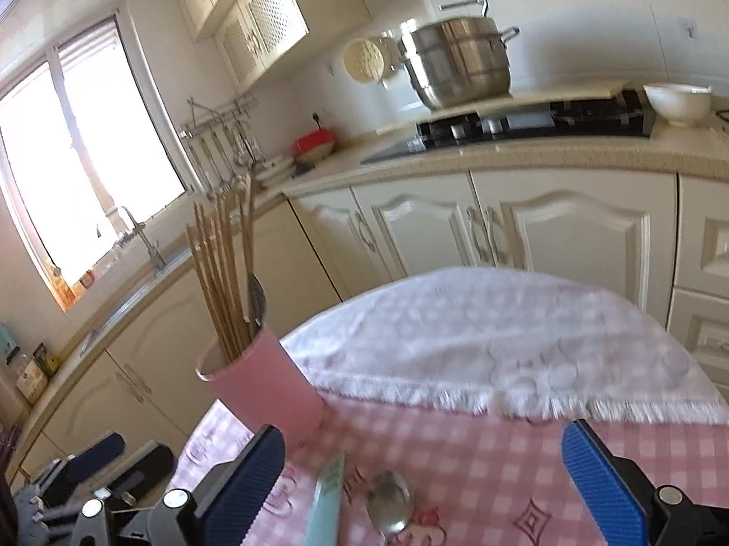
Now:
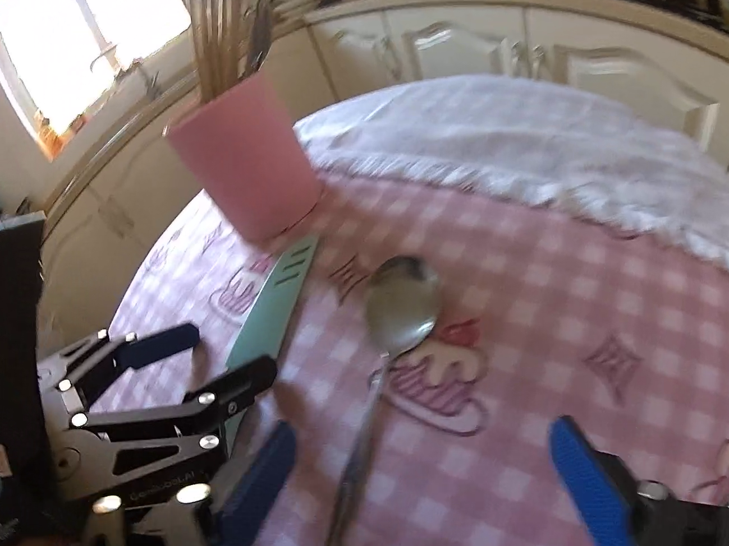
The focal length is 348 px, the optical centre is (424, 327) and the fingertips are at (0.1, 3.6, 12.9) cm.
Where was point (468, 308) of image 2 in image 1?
[433, 500]
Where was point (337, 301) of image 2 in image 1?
[348, 500]
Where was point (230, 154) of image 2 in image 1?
[255, 398]
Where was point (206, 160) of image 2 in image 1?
[238, 399]
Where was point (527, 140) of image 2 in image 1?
[471, 349]
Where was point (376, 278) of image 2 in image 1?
[372, 486]
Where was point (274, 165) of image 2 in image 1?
[287, 401]
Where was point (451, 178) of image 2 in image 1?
[416, 398]
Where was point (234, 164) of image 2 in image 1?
[259, 403]
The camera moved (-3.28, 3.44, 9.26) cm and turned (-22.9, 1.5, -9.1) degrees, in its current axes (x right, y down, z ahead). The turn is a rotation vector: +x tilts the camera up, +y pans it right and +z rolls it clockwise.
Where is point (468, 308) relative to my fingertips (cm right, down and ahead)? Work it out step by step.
In image 1: (433, 500)
Lens distortion: noticeable, but triangulation still works here
Without the rotation = (433, 500) rotated by (22.9, -1.5, 9.1) degrees = (409, 348)
Disparity in x = 409 - 468 = -59 px
Pixels from centre = 409 - 424 = -15 px
Depth = (focal length * move right - pixels from centre * move ahead) / disparity = (348 * (-3.28) - (-15) * 9.26) / (-59) = (-1141.44 - (-138.9)) / (-59) = -1002.54 / (-59) = 17.0 cm
Right of the camera = (x - centre x) * depth / focal length = (468 - 424) * 17.0 / 348 = 2.1 cm
Down from the camera = (y - centre y) * depth / focal length = (308 - 327) * 17.0 / 348 = -0.9 cm
From the fingertips = (right, down, depth) - fingertips = (2.1, -0.9, 17.0) - (0.1, 3.6, 12.9) = (2.0, -4.5, 4.1) cm
Between the fingers? no
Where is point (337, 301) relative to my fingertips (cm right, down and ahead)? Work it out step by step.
In image 1: (348, 500)
Lens distortion: too large to triangulate
Depth by eye ≈ 18.3 cm
Right of the camera = (x - centre x) * depth / focal length = (337 - 424) * 18.3 / 348 = -4.6 cm
Down from the camera = (y - centre y) * depth / focal length = (301 - 327) * 18.3 / 348 = -1.4 cm
From the fingertips = (right, down, depth) - fingertips = (-4.6, -1.4, 18.3) - (0.1, 3.6, 12.9) = (-4.7, -5.0, 5.4) cm
Between the fingers? no
